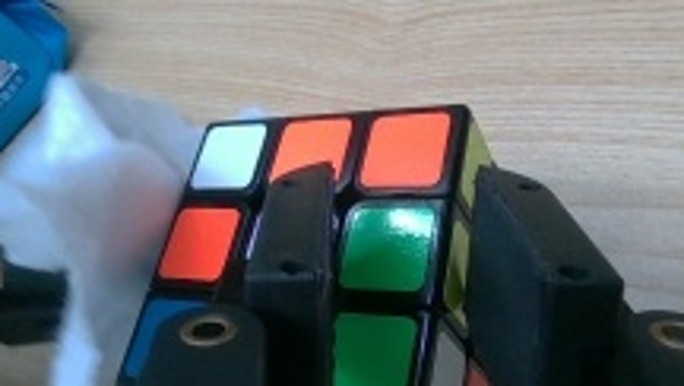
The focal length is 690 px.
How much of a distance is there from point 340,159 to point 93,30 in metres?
0.224

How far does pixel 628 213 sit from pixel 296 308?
10.7 cm

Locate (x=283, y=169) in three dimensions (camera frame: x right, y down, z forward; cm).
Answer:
(-0.9, -0.4, 10.9)

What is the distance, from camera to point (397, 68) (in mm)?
206

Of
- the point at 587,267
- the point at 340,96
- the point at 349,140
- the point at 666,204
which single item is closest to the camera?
the point at 587,267

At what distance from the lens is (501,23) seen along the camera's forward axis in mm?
198

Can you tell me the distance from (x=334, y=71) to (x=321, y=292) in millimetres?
152

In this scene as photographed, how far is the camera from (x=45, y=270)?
0.401 feet

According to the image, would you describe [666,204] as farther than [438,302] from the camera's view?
Yes

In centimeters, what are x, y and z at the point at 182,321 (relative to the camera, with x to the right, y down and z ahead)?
(-1.6, 1.3, 6.9)

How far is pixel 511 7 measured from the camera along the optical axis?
0.199 metres

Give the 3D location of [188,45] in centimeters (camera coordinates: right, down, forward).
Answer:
(-5.7, -5.5, 25.7)

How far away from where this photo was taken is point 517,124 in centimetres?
17.9

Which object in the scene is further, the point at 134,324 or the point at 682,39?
the point at 682,39

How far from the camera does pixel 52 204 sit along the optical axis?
120mm

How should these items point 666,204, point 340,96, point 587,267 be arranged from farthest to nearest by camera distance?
point 340,96
point 666,204
point 587,267

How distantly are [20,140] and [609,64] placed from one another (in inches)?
8.55

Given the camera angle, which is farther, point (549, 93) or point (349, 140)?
point (549, 93)

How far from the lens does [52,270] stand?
0.388 ft

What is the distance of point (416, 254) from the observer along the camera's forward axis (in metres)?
0.093

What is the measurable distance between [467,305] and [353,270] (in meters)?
0.017

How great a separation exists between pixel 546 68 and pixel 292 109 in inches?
3.03

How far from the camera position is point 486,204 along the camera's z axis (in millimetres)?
92
